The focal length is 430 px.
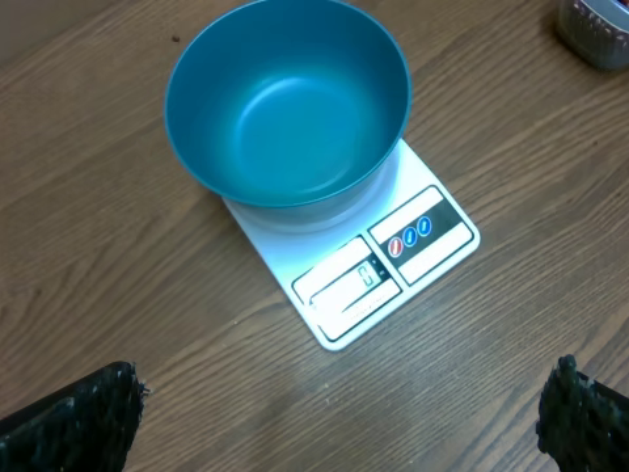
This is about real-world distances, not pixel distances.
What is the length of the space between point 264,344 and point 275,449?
0.076 meters

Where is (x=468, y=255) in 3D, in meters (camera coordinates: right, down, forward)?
(0.126, 0.016, 0.340)

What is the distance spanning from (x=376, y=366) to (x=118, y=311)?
0.708ft

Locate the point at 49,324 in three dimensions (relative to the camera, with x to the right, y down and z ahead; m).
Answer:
(-0.218, 0.073, 0.367)

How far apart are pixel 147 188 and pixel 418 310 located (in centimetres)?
26.3

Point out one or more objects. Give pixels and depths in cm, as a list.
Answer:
- blue bowl [287, 131]: 35.2 cm
- scale [372, 283]: 32.5 cm
- desk [58, 262]: 38.4 cm

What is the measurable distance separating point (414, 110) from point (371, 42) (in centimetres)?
9.8

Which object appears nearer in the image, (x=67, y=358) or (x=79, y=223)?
(x=67, y=358)

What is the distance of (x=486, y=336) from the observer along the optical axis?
1.043 feet

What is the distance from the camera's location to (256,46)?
33.5 cm

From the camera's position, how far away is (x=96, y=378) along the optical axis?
8.6 centimetres

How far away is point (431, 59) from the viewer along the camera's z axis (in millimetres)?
405

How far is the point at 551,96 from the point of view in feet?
1.236

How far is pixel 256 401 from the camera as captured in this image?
0.325 meters

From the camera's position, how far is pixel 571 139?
36.0 cm

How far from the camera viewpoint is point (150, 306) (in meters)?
0.361

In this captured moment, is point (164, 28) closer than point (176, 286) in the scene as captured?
No

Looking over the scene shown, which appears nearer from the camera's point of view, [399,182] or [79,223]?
[399,182]
